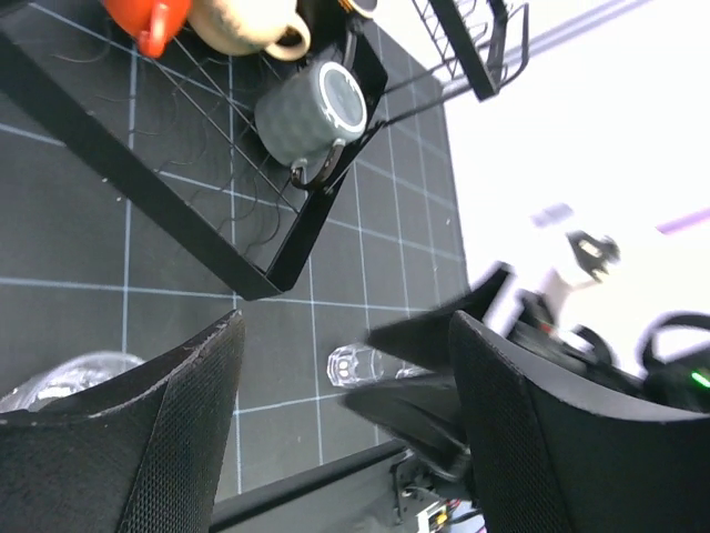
Input: Sideways distance, fingertips to the dish rack seen at (198, 93)?
Output: 153 mm to the left
Input: Which way is the glossy grey mug seen at (314, 113) from the gripper, left or right?
Output: left
Input: How far ahead of the fingertips, along the gripper's axis, is the dish rack seen at (198, 93)?
Output: 333 mm
Input: camera to the glossy grey mug seen at (314, 113) distance pls
Output: 415 mm
